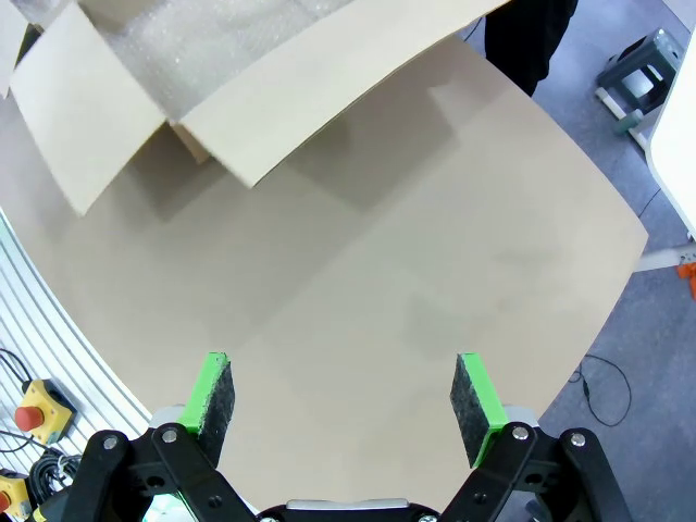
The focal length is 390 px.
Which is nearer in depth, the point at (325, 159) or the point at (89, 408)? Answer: the point at (325, 159)
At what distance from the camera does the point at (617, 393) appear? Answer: roughly 134.0 centimeters
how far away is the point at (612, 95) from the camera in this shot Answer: roughly 146.3 centimeters
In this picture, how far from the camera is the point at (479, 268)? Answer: roughly 42.2 centimeters
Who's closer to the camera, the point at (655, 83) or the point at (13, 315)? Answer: the point at (13, 315)
